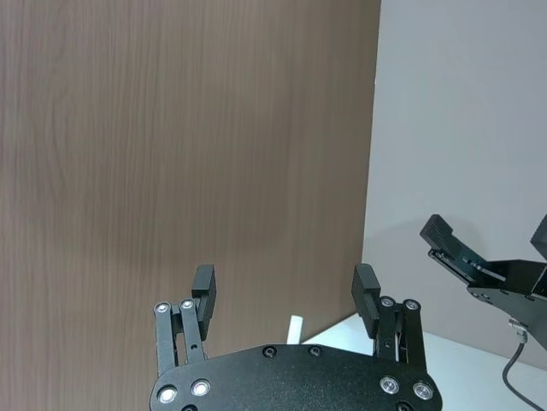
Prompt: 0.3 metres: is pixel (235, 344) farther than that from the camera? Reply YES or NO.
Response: YES

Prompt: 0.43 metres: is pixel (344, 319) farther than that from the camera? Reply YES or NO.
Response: YES

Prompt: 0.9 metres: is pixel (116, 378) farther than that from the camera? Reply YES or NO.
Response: NO

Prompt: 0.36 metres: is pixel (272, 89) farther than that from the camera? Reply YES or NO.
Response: YES

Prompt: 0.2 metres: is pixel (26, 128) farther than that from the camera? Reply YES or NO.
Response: YES

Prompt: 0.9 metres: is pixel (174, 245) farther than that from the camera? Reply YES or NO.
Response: NO

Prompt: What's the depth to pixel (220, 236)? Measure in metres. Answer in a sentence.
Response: Its depth is about 0.47 metres.

